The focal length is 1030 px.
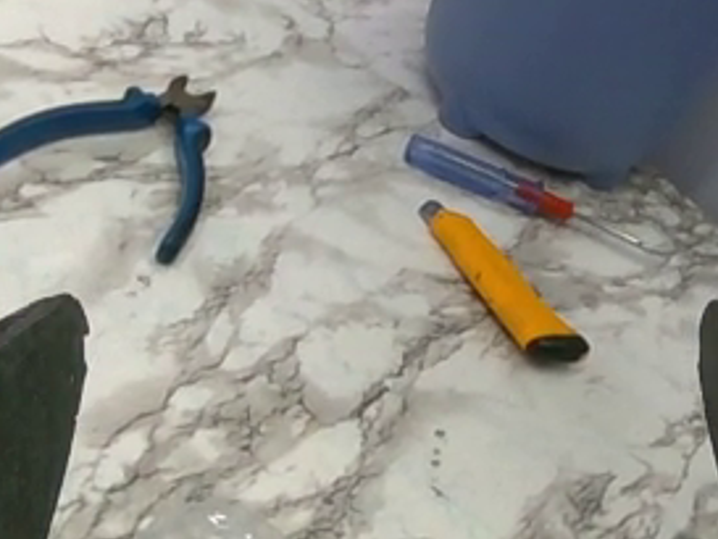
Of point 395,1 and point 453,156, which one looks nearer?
point 453,156

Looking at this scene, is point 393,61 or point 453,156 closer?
point 453,156

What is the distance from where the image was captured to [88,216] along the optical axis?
0.544 metres

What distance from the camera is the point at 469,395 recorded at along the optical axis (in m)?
0.552

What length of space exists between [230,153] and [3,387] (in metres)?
0.508

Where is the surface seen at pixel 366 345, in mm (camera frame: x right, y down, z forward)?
(5, 40, 551)

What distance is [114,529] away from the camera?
0.425 metres

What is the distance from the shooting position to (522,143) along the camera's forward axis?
71.8 centimetres

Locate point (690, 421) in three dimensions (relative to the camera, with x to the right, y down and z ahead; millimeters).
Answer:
(196, 90, 603)

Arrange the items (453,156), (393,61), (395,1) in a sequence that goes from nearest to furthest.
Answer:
(453,156)
(393,61)
(395,1)

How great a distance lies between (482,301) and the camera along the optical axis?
2.008 ft

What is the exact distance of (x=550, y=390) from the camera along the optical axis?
579 millimetres

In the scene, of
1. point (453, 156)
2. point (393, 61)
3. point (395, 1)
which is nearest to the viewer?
point (453, 156)

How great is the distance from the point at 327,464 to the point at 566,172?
34.5cm

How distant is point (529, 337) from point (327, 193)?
0.154 meters

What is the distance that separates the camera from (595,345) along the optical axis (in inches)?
24.48

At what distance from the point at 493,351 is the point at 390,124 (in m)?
0.202

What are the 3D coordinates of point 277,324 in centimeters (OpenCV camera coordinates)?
(-4.1, 2.8, 53.7)

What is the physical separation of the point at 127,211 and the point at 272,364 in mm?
118

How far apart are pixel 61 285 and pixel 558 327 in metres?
0.267

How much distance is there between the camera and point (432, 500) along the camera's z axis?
19.42 inches

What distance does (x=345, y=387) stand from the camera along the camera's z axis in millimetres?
525
